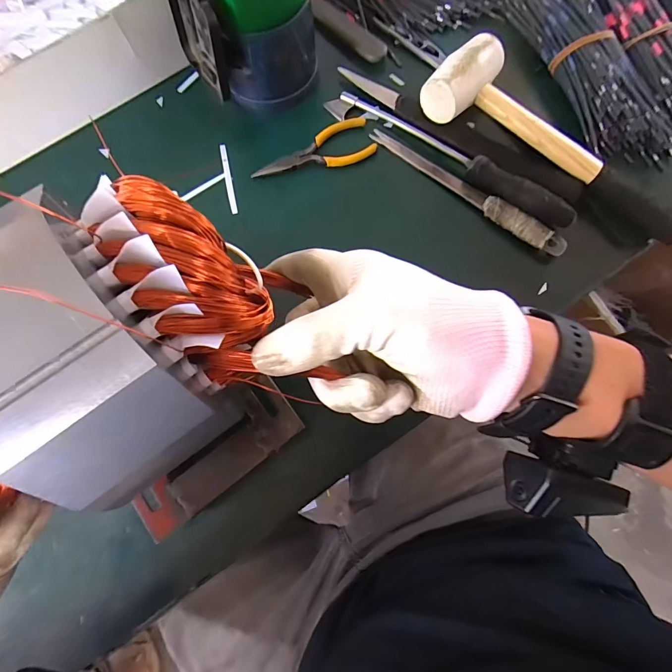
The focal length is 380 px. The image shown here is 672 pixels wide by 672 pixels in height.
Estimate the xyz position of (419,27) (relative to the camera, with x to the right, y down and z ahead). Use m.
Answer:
(0.089, -0.329, 0.405)

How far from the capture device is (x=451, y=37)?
1.336 feet

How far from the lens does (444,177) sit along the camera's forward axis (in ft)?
1.188

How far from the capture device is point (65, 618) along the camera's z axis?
0.283 m

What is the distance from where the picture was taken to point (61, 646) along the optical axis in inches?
10.94

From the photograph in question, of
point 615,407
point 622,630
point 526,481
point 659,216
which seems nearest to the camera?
point 615,407

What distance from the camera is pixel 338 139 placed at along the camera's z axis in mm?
384

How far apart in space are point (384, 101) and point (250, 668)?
588mm

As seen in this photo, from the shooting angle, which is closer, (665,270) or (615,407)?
(615,407)

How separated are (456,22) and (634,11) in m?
0.167

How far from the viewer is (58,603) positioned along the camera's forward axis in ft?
0.939

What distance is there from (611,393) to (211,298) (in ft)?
0.639

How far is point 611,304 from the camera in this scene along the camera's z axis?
3.205 feet

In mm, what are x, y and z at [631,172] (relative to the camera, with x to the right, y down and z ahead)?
(286, -159, 368)

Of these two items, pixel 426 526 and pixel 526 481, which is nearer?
pixel 526 481

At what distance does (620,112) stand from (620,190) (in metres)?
0.080

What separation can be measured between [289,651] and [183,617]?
12.7cm

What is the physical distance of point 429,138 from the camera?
0.370 meters

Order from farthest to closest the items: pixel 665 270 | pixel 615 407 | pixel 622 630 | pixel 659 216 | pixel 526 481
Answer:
pixel 665 270, pixel 659 216, pixel 622 630, pixel 526 481, pixel 615 407

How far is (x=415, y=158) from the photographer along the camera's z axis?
1.224 ft

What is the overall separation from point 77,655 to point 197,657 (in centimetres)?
17.9

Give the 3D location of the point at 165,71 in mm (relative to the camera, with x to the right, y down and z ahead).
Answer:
(-178, -277, 398)

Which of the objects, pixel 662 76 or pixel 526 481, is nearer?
pixel 526 481
